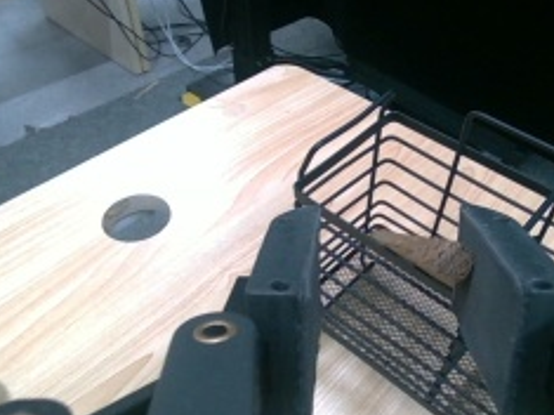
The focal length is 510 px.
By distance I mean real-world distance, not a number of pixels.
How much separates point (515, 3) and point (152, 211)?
0.968m

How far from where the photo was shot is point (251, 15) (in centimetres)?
139.3

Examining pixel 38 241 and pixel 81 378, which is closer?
pixel 81 378

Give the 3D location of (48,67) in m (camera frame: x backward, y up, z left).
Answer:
(-1.731, 0.447, 0.720)

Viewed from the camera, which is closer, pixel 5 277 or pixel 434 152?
pixel 5 277

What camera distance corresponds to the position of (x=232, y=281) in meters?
0.353

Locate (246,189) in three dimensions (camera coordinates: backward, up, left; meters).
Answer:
(-0.418, 0.014, 0.023)

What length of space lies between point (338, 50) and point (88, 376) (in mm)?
1508

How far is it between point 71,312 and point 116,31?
146.5cm

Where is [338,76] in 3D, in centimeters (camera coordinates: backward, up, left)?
(-157.8, 40.4, -19.3)

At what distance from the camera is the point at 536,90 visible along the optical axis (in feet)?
3.529

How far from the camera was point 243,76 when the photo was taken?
1534 millimetres

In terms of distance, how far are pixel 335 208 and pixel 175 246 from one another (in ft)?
0.404

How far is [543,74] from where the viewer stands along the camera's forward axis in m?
1.046

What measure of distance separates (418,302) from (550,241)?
0.124m

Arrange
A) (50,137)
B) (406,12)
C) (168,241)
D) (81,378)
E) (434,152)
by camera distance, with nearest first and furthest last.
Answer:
(81,378)
(168,241)
(434,152)
(406,12)
(50,137)

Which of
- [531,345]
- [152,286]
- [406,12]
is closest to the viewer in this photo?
[531,345]

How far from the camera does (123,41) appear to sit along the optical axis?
163.7 cm

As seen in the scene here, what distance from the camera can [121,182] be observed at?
428mm

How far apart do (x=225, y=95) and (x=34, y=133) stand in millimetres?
1148

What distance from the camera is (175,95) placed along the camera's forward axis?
1607 millimetres

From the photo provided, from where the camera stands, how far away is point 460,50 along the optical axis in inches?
46.69

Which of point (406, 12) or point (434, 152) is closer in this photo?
point (434, 152)
